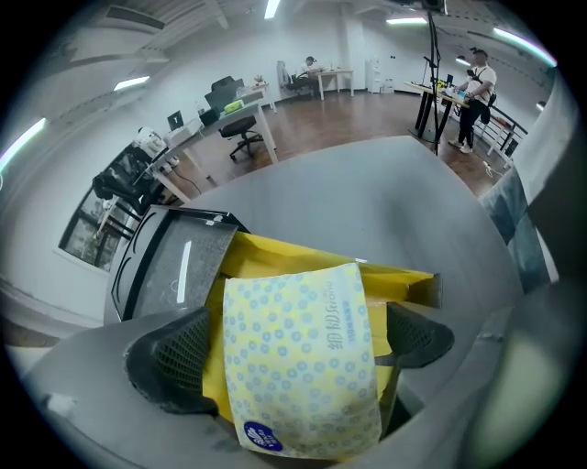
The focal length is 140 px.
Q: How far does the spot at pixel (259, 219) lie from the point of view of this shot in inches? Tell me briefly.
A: Estimated at 8.5 inches.
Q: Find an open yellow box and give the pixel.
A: (404, 286)
